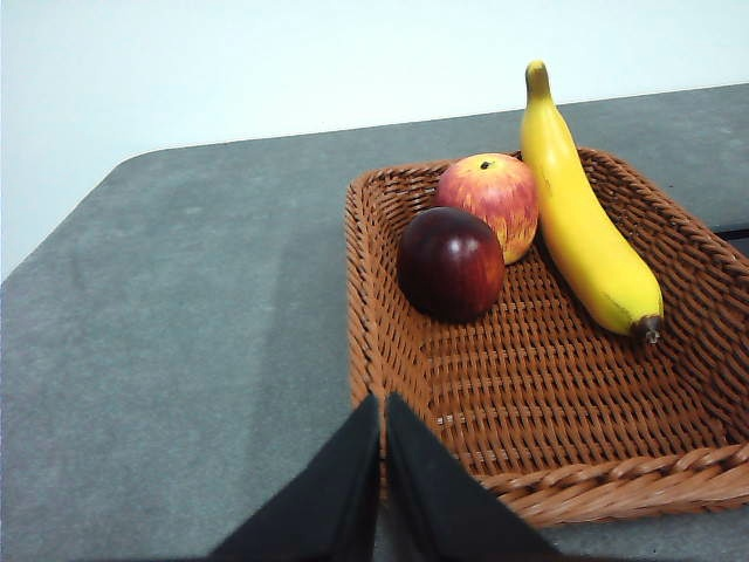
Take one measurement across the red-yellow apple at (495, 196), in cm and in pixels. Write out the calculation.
Physical size ~ 7.0 cm
Edges: (455, 162), (536, 231)
Size in pixels = sqrt((536 - 455)**2 + (231 - 162)**2) = 106 px
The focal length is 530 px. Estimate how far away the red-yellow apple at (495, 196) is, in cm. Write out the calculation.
Distance from the camera = focal length * physical size / size in pixels = 530 * 7.0 / 106 = 35.0 cm
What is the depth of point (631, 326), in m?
0.272
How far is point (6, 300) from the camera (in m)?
0.402
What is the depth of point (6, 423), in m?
0.292
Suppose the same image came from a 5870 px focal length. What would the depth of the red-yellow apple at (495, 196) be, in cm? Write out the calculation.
Distance from the camera = focal length * physical size / size in pixels = 5870 * 7.0 / 106 = 387.6 cm
